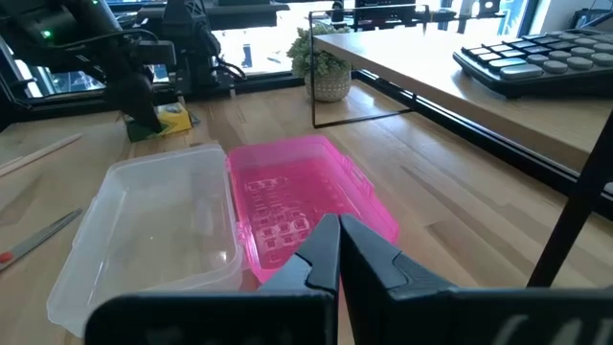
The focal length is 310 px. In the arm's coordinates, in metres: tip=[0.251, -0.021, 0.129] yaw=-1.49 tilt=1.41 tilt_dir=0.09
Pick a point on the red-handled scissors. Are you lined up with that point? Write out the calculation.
Red-handled scissors: pixel (10, 257)
Going straight down, the gripper lands: below the picture
Gap right in the picture: about -0.294 m
Gap up in the picture: about 0.122 m
Picture right, in the arm's axes = (cos(yaw), sin(yaw)) = (cos(-1.49), sin(-1.49)) = (0.081, -0.997)
Picture up, in the arm's axes = (-sin(yaw), cos(yaw)) = (0.997, 0.081)
Move = gap right * picture right + gap up * picture up = -0.294 * (0.081, -0.997) + 0.122 * (0.997, 0.081) = (0.098, 0.303) m
New position = tip + move = (0.251, -0.021) + (0.098, 0.303) = (0.349, 0.282) m
Length of the move = sqrt(0.098^2 + 0.303^2) = 0.318 m
Lined up (within 0.02 m)? 0.318 >= 0.02, so no
